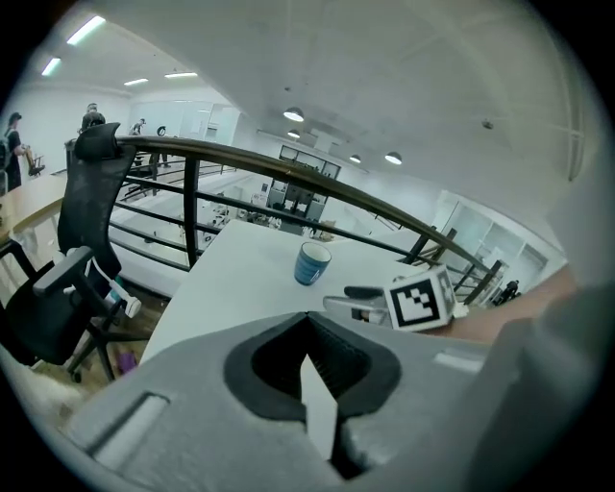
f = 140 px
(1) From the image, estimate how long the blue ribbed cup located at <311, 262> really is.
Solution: That's around 0.104 metres.
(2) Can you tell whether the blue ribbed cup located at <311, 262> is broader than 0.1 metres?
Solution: No
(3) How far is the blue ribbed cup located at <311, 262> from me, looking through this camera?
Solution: Close to 0.324 metres.
